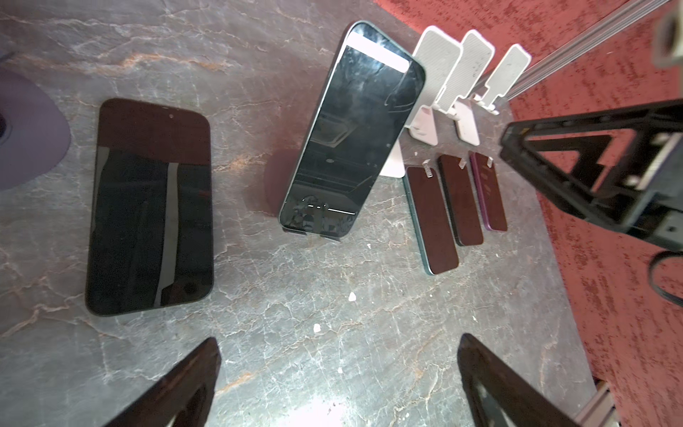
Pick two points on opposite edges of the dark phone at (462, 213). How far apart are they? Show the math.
Physical size ≈ 14.6 cm
Edges: (450, 155), (470, 245)
Size in pixels = sqrt((470 - 450)^2 + (245 - 155)^2) = 92 px
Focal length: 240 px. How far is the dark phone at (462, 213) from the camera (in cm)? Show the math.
Depth = focal length * physical size / size in pixels = 240 * 14.6 / 92 = 38.1 cm
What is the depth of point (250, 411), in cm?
18.2
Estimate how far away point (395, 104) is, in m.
0.179
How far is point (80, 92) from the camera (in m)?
0.178
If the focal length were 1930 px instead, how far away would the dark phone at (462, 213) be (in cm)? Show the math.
Depth = focal length * physical size / size in pixels = 1930 * 14.6 / 92 = 306.3 cm
